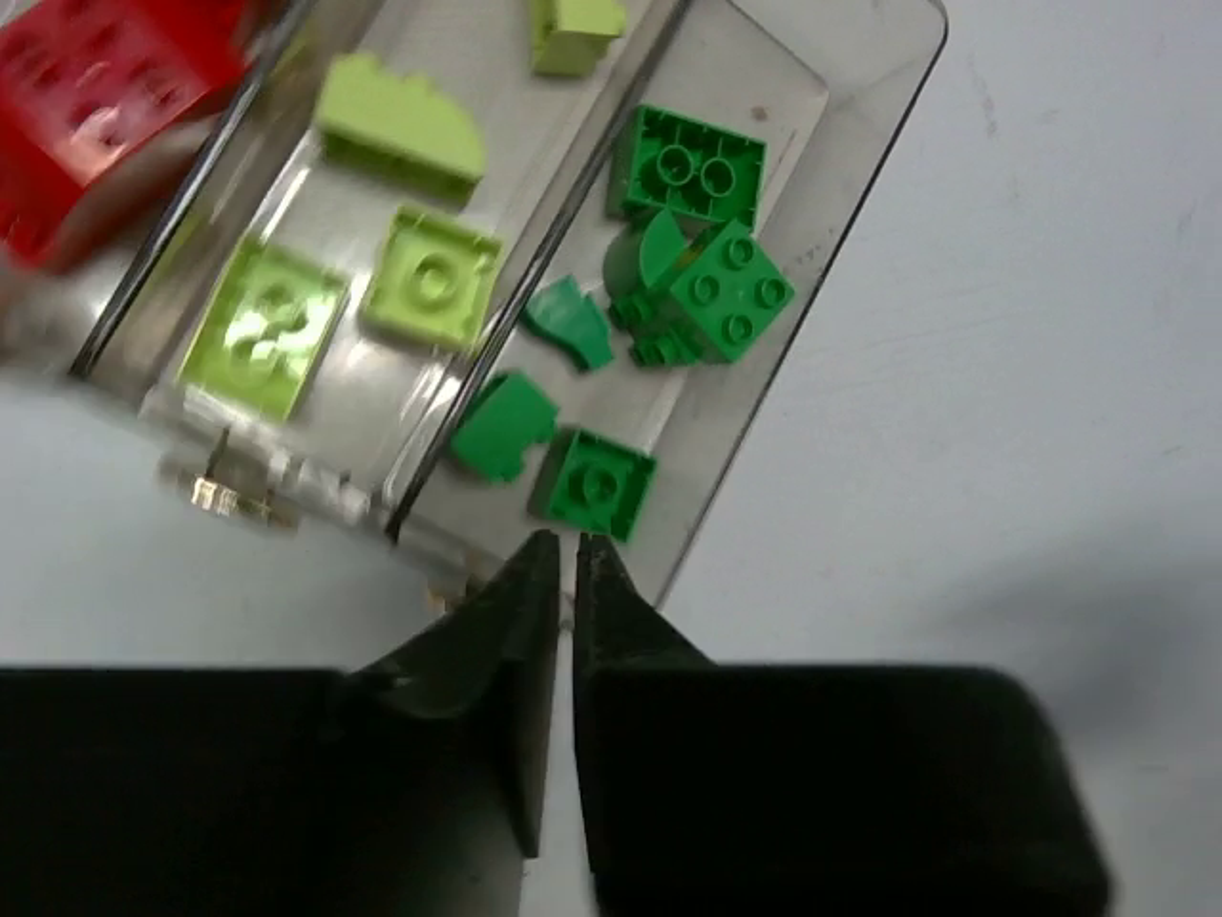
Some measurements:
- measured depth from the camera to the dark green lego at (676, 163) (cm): 25.3
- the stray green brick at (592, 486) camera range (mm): 249
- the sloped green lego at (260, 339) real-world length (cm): 4.5
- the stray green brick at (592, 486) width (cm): 3.5
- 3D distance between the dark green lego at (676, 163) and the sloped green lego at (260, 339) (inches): 5.7
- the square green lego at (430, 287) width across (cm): 3.1
